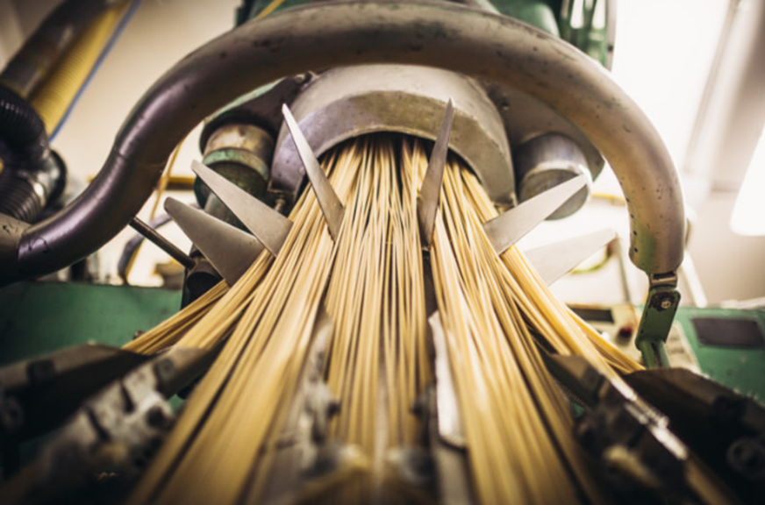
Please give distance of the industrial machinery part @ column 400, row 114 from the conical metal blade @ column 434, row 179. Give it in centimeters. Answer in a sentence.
Between the industrial machinery part @ column 400, row 114 and the conical metal blade @ column 434, row 179, the distance is 15.8 cm.

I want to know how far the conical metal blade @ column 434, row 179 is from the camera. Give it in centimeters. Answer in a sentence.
Judging by eye, the conical metal blade @ column 434, row 179 is 49.8 cm from the camera.

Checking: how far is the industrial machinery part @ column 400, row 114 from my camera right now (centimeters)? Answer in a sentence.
From the viewpoint of this photo, the industrial machinery part @ column 400, row 114 is 61.8 cm away.

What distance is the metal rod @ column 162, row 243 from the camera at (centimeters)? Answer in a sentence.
The distance from the camera to the metal rod @ column 162, row 243 is 68.4 cm.

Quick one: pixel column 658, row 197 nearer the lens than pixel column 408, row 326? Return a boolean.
false

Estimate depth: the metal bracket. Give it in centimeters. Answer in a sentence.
The metal bracket is at a depth of 56.2 cm.

